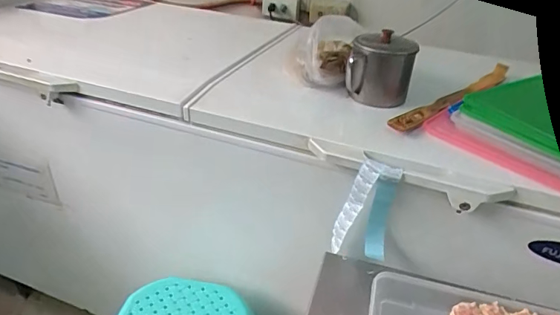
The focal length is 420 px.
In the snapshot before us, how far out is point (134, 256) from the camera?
117.4 cm

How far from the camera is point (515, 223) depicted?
0.676 meters

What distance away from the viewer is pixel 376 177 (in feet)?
2.165

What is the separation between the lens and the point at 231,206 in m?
0.984

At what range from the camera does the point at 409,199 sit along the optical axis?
2.318 feet

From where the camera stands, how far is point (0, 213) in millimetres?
1194

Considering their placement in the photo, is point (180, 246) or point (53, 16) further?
point (53, 16)

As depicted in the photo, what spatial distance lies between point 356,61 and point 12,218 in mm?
1046

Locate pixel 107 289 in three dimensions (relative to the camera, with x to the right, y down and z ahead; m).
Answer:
(-0.513, 0.392, 1.254)

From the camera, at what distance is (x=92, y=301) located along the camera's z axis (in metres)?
1.292

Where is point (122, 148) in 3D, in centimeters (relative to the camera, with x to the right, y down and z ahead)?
(-34.9, -1.9, 93.8)

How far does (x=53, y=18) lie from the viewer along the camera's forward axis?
1.238m

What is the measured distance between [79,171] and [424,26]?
3.442ft

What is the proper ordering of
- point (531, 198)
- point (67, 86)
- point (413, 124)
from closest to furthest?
point (531, 198) → point (413, 124) → point (67, 86)

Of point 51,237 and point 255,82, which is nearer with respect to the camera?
point 255,82

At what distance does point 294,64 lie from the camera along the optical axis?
0.861m

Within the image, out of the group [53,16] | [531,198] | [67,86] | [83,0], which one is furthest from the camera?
[83,0]

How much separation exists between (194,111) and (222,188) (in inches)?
8.99

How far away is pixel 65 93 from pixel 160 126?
0.225 m

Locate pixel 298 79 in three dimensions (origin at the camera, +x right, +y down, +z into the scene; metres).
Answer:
(0.039, -0.165, 0.899)

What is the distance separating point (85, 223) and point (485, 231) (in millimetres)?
970

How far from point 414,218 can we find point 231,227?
1.548 ft

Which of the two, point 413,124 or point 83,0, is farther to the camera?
point 83,0
